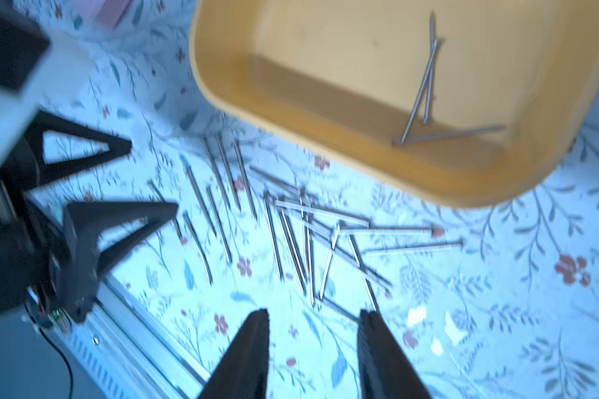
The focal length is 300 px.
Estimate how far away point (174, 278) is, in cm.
32.2
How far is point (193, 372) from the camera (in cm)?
31.2
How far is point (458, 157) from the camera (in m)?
0.212
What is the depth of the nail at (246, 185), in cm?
27.2
